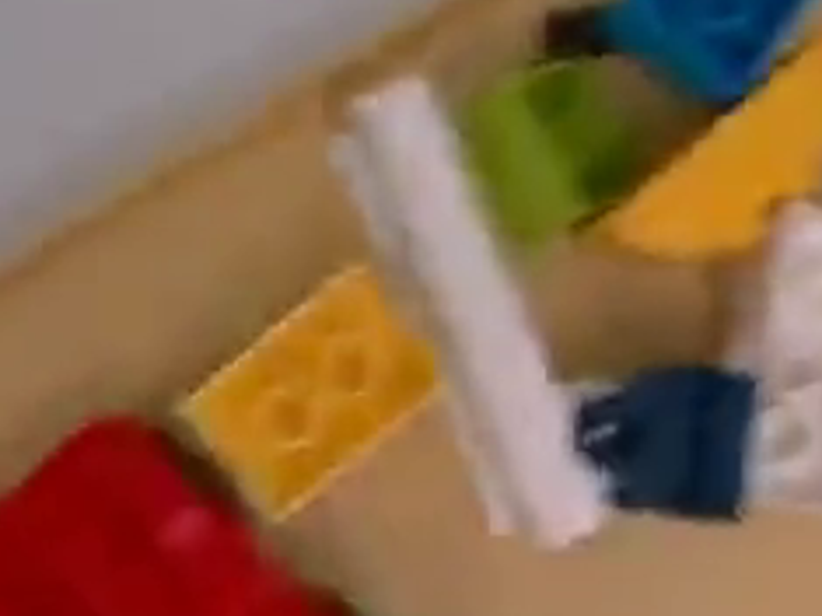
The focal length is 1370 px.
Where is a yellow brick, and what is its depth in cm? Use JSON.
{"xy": [313, 393], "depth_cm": 28.3}
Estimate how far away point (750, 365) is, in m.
0.306
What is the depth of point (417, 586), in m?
0.310
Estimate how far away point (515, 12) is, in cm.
31.0
